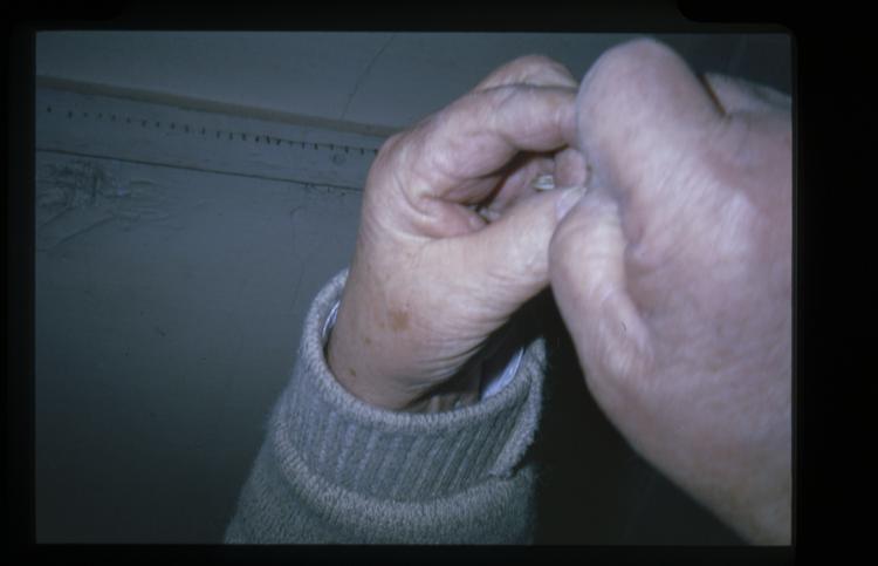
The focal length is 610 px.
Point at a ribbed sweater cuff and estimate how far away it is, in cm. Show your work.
Pixel: (400, 435)
Opposite edges: (276, 411), (527, 444)
Size in the image = sqrt((527 - 276)^2 + (444 - 411)^2) = 253 px
Actual size ≈ 9.5 cm
Depth = focal length * actual size / size in the image = 610 * 9.5 / 253 = 22.9 cm
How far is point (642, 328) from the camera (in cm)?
15.7
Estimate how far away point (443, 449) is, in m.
0.23
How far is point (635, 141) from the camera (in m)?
0.15
